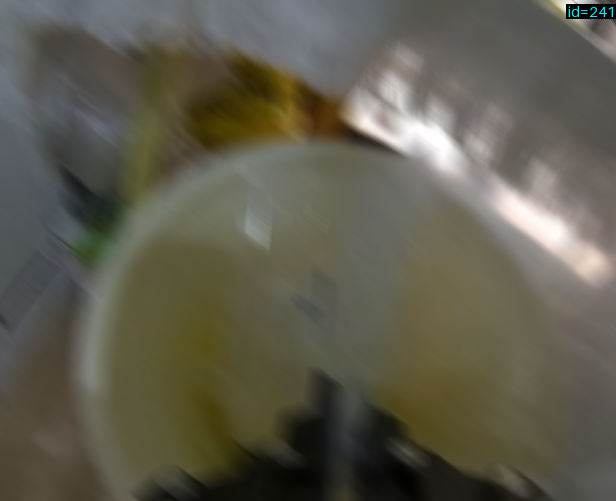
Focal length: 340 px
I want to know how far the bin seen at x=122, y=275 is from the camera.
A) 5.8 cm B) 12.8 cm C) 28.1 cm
B
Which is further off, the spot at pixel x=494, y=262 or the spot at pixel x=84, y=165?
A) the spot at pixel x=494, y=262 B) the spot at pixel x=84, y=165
B
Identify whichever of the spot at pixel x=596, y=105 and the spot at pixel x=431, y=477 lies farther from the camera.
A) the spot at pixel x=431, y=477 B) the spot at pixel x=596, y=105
B
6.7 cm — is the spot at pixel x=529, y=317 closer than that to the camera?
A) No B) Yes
A
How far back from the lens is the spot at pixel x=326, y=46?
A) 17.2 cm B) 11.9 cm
A
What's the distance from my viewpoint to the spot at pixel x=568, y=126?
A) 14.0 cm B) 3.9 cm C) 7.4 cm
A
